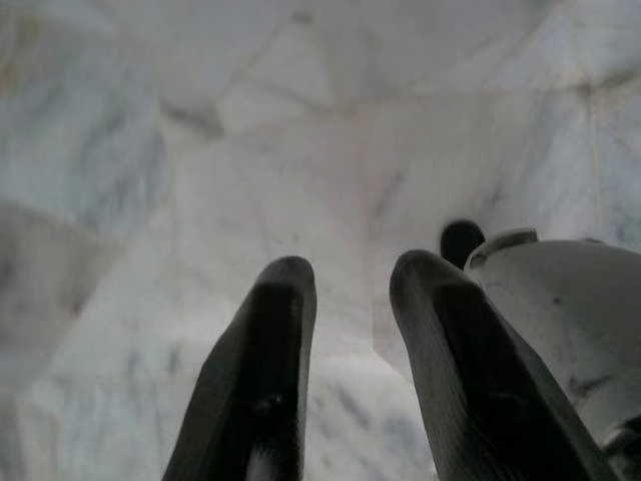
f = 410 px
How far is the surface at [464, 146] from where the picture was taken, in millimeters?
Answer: 655mm from the camera.
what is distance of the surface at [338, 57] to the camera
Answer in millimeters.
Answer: Estimated at 671mm.
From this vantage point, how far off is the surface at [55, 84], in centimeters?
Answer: Maybe 79.5cm.
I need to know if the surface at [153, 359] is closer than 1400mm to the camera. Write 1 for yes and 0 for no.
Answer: 1
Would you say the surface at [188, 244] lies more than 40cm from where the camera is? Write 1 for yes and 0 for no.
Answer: 1
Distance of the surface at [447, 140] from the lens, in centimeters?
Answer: Estimated at 65.7cm.
